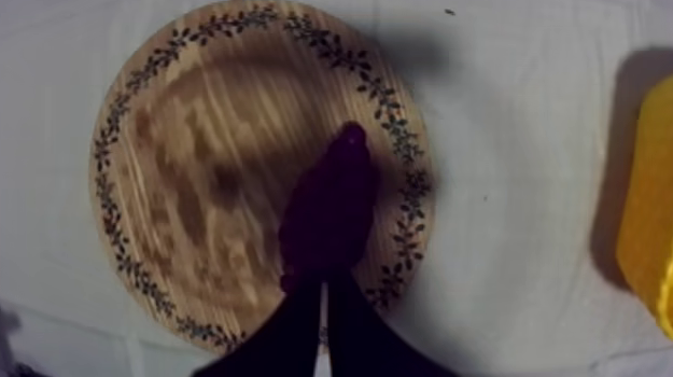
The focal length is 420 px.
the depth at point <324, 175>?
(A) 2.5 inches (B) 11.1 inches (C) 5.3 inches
B
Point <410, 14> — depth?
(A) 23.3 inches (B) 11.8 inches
B
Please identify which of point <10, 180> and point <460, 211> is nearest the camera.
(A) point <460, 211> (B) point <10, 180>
A
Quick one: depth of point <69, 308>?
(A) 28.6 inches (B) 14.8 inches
B
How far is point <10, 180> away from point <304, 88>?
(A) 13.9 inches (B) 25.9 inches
A
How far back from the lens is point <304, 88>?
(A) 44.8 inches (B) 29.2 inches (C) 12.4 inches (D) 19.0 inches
C
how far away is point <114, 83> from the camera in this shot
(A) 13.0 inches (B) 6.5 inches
A
